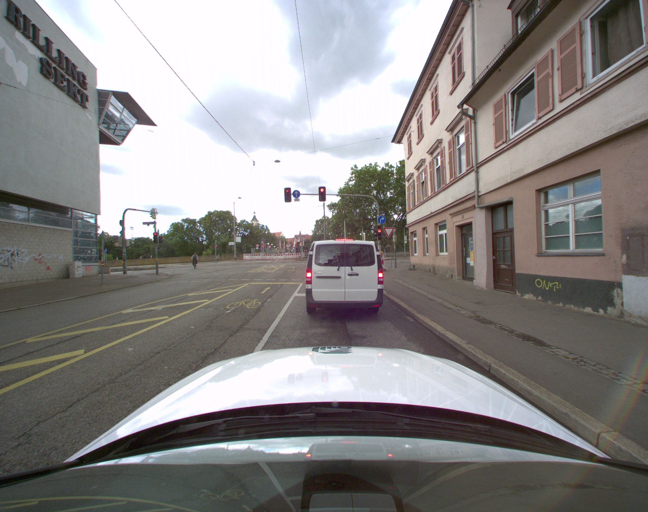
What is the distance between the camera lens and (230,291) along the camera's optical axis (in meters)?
9.69

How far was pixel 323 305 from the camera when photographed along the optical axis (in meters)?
5.42

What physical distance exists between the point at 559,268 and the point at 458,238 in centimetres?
523

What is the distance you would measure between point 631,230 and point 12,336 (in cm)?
1239

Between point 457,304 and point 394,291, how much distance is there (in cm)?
241

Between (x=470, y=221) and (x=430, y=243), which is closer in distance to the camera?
(x=470, y=221)

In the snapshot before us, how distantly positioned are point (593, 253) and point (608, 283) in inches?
30.8

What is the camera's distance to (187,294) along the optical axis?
9172 mm

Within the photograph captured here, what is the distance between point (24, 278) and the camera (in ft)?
44.5

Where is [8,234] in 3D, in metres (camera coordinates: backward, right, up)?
(-12.80, -16.89, 1.06)

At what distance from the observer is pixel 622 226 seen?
483 cm

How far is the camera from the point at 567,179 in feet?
19.5

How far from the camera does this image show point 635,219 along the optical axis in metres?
4.64

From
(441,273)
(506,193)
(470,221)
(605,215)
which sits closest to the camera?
(605,215)

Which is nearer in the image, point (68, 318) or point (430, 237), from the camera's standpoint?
point (68, 318)

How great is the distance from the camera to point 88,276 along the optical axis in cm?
1775

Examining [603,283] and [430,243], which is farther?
[430,243]

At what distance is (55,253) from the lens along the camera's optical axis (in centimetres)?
1556

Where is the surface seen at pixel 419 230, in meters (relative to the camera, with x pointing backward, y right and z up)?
(-16.61, 6.26, 1.64)

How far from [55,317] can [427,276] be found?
47.0ft

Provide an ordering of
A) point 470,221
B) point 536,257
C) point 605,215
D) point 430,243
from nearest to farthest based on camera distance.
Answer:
point 605,215 < point 536,257 < point 470,221 < point 430,243

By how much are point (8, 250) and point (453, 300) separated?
21.4m

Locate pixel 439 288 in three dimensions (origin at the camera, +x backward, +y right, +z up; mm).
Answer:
(-9673, 4431, -1318)
